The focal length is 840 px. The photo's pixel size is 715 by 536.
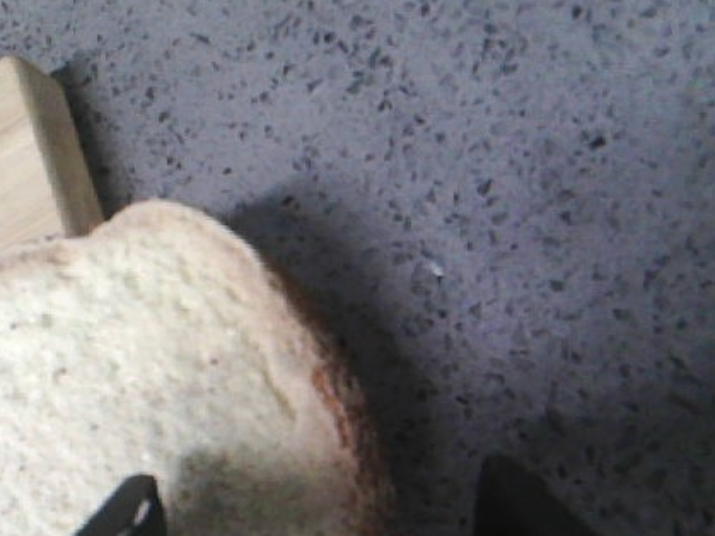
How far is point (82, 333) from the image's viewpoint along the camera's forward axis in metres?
0.139

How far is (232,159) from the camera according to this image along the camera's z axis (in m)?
0.179

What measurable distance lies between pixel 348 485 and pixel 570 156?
0.241 ft

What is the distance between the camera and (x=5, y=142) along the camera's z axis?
0.588 feet

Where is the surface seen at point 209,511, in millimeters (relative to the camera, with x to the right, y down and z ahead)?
(-22, 36, 123)

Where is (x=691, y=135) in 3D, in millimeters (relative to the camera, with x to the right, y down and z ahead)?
(57, -22, 148)

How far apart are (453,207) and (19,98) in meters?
0.097

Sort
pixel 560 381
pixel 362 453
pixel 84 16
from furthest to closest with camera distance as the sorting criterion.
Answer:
pixel 84 16 → pixel 560 381 → pixel 362 453

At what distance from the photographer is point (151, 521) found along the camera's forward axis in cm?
10.0

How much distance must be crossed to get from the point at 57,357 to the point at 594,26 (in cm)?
11.3

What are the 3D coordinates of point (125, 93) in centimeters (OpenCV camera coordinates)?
(-5.4, -4.0, 19.4)

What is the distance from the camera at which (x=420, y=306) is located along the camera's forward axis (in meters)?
0.156

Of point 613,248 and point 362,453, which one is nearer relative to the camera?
point 362,453

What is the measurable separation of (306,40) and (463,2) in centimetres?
3.4

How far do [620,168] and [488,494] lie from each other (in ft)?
0.232

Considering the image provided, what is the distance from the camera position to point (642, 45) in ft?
0.511

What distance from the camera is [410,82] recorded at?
16.9 cm

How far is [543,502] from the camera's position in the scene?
0.099 metres

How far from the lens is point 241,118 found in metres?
0.181

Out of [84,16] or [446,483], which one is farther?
[84,16]

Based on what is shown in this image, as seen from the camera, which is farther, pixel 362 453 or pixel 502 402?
pixel 502 402

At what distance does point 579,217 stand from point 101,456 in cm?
9.1

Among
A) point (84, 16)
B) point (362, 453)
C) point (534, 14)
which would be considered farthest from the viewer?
point (84, 16)
